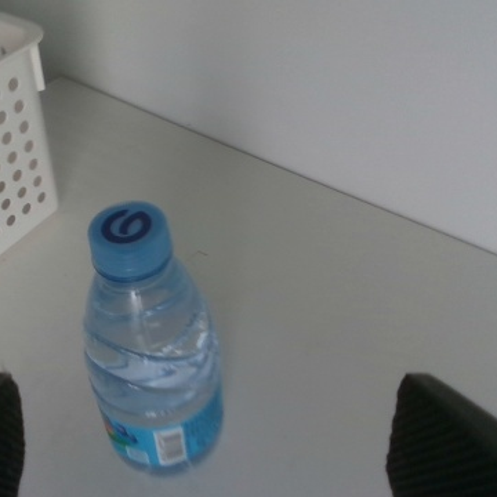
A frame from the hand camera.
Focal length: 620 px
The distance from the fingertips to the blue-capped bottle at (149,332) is 5.2 inches.
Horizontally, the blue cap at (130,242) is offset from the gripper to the left.
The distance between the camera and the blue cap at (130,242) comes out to 9.1 inches.
